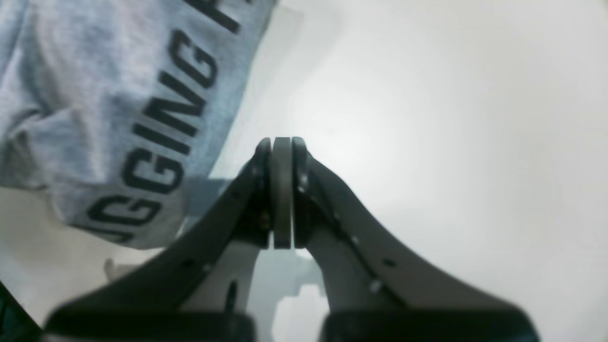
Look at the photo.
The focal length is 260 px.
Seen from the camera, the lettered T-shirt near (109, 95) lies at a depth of 99 mm.
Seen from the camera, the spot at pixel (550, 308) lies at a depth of 183 mm.
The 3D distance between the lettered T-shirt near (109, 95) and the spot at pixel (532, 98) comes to 241 mm.
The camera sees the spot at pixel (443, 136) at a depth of 173 mm.
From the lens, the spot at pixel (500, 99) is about 173 mm away.
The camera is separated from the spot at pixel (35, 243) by 169 mm.
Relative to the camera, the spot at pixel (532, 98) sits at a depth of 173 mm.
